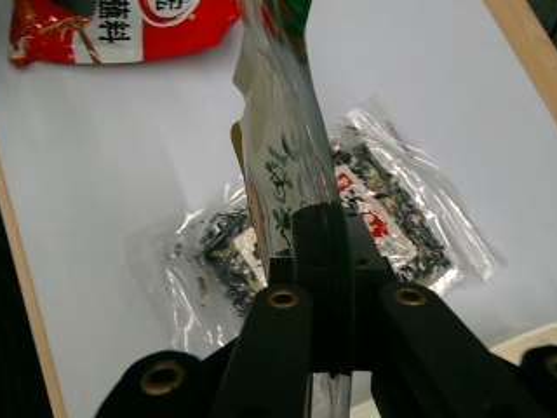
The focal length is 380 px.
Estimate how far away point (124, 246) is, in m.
0.306
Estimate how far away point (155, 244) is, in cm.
30.9
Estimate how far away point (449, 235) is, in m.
0.329
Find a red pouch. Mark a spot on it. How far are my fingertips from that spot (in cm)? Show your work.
Where the fingertips would meet: at (321, 231), depth ≈ 11.2 cm
Red pouch: at (65, 30), depth ≈ 33.2 cm
Ahead = object depth - fingertip depth = 33.2 - 11.2 = 22.0 cm
Right of the fingertips ≈ -20.9 cm
Down from the fingertips ≈ -16.4 cm
Straight-line distance = sqrt(ahead^2 + right^2 + down^2) = sqrt(22.0^2 + (-20.9)^2 + (-16.4)^2) = 34.5 cm
